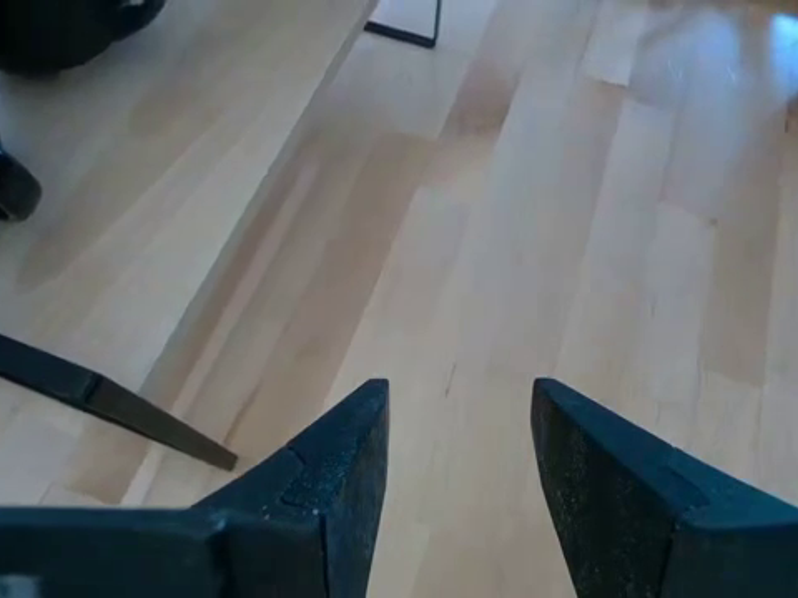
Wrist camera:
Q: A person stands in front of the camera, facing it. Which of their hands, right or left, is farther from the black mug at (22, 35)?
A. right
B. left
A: B
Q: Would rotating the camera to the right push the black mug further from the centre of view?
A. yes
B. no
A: A
